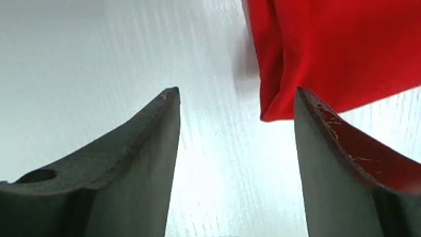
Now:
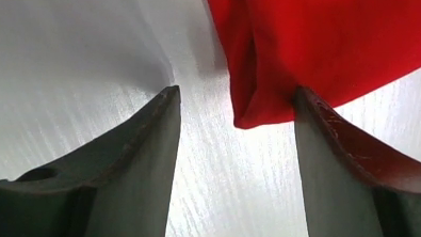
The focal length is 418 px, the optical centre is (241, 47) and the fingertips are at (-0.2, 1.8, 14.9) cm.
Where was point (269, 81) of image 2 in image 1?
[290, 86]
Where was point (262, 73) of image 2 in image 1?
[286, 79]
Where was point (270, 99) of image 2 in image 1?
[288, 100]
